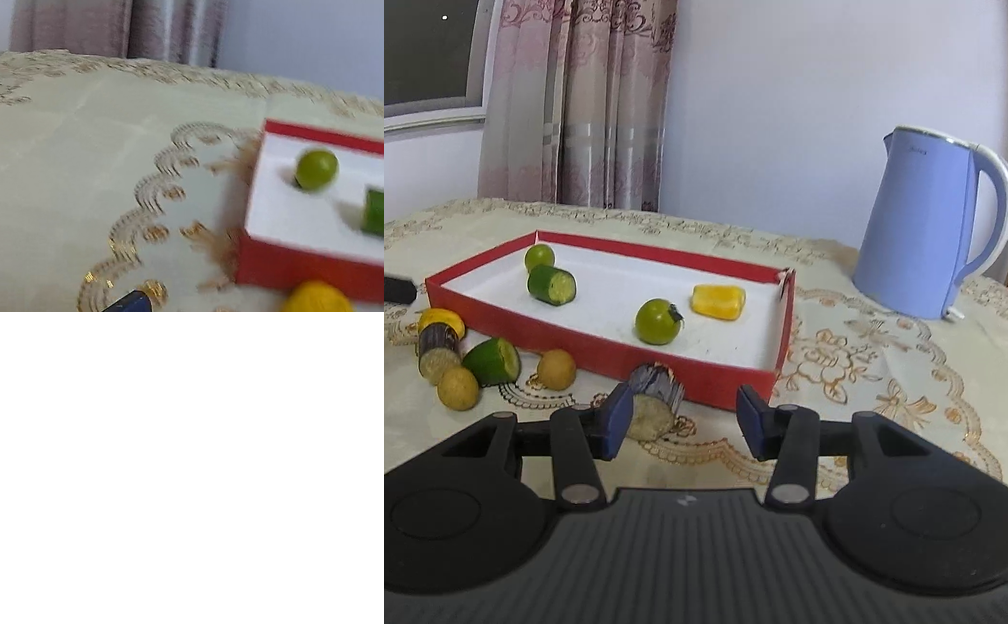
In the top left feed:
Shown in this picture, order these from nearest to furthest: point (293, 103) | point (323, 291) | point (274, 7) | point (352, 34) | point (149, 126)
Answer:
point (323, 291), point (149, 126), point (293, 103), point (352, 34), point (274, 7)

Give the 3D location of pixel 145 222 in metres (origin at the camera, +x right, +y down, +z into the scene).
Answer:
(-0.032, 0.044, 0.268)

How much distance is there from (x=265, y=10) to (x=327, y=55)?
0.25m

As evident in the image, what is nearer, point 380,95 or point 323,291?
point 323,291

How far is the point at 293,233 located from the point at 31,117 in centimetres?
29.9

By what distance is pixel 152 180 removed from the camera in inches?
12.50

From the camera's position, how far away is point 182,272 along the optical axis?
8.99 inches

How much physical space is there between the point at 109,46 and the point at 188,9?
32.2 cm

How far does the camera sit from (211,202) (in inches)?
11.59

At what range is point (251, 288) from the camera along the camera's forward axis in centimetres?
21.7

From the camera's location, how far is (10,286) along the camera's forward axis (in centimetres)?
20.5

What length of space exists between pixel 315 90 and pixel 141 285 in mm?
450

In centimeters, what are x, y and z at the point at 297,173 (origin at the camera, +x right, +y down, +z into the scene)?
(8.3, 1.4, 30.9)

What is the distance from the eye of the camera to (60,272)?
22.0 centimetres

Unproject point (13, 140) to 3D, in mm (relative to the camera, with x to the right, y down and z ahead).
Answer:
(-173, -18, 362)

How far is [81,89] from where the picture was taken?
48.9 cm

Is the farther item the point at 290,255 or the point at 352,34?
the point at 352,34

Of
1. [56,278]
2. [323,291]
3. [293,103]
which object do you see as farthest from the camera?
[293,103]

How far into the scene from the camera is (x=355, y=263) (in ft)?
0.62

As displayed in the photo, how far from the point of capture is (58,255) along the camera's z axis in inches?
9.17

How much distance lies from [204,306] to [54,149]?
0.21 metres

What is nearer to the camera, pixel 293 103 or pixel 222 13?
pixel 293 103

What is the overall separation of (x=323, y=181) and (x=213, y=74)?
328 millimetres
